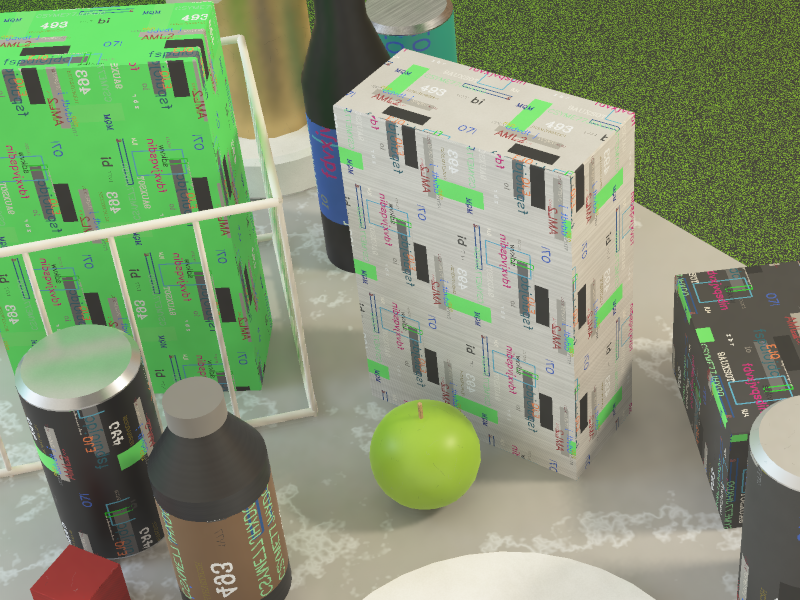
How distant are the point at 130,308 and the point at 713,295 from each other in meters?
0.328

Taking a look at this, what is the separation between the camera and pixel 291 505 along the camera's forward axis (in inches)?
34.43

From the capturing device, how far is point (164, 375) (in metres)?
0.947

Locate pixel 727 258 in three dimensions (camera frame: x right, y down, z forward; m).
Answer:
(0.215, -0.027, 1.011)

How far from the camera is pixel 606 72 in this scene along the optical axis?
2625 mm

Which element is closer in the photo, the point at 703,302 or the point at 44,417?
the point at 44,417

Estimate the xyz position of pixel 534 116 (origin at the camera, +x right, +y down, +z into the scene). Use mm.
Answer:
(68, -93, 781)

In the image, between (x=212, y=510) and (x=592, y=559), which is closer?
(x=212, y=510)

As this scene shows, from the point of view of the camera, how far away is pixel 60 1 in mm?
3000

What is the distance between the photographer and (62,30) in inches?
33.03

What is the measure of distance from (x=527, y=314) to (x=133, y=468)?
8.82 inches

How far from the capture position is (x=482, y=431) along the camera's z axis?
894 millimetres

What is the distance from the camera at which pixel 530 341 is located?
823 mm

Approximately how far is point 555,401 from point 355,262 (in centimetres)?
13.8

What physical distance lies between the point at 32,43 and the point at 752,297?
422mm

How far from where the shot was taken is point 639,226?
3.431ft

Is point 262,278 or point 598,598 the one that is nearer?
point 598,598
